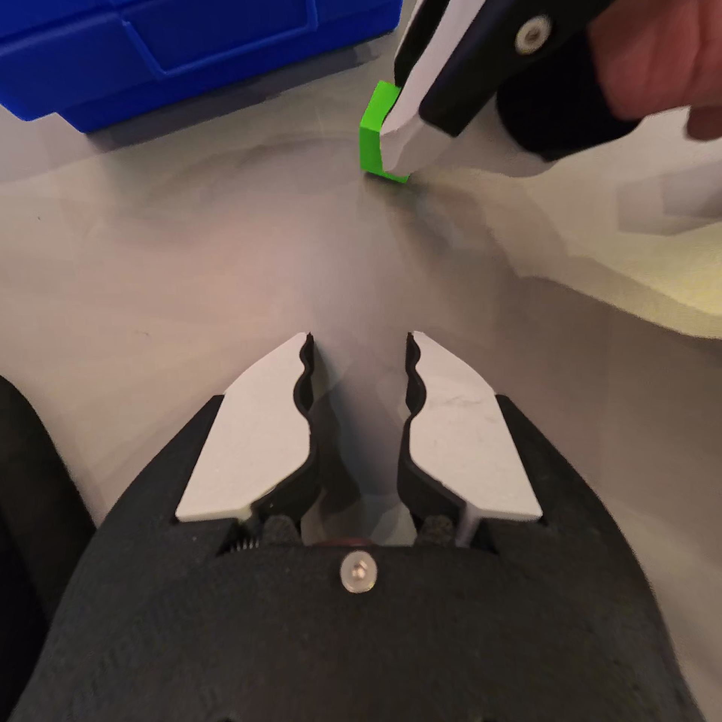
Input: Quick one: depth of point [274, 664]?
A: 2.7 cm
B: 4.0 cm
Output: B
Input: Compute the depth of point [30, 492] in camera coordinates.
A: 12.2 cm
B: 7.1 cm
Output: A
Input: Can you estimate how far point [87, 395] is from point [274, 664]?
A: 9.7 cm
B: 15.8 cm
Output: B
